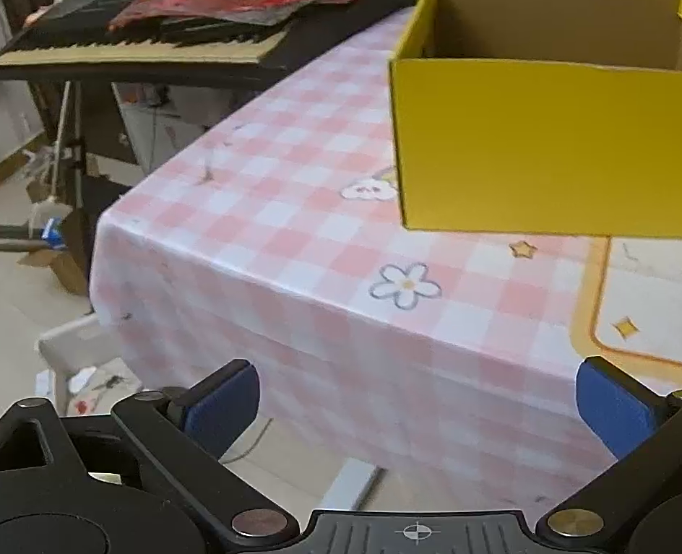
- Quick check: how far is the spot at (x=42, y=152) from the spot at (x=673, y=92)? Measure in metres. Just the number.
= 2.616
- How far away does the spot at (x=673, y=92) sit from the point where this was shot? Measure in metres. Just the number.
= 0.235
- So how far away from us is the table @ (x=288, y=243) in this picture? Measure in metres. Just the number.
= 0.353
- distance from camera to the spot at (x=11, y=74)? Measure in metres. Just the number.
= 0.928
